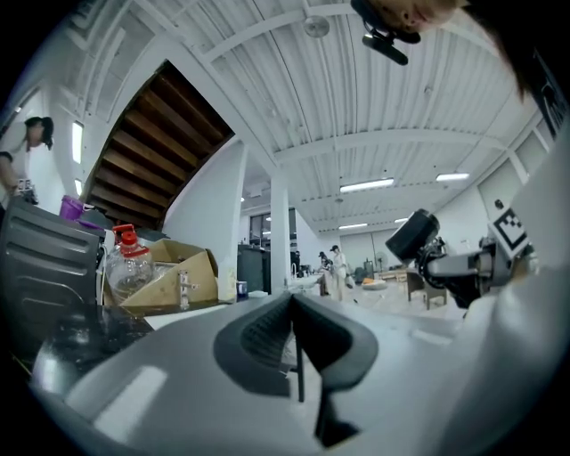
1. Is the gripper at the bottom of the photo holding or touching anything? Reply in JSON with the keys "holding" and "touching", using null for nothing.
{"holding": null, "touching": null}
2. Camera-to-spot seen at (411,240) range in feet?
0.7
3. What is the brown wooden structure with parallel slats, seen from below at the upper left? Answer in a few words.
The underside of a staircase
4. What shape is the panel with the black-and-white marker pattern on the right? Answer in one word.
Square
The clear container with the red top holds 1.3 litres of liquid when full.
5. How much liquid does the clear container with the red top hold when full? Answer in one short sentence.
It holds 1.3 litres when full.
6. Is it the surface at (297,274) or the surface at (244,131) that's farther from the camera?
surface at (297,274)
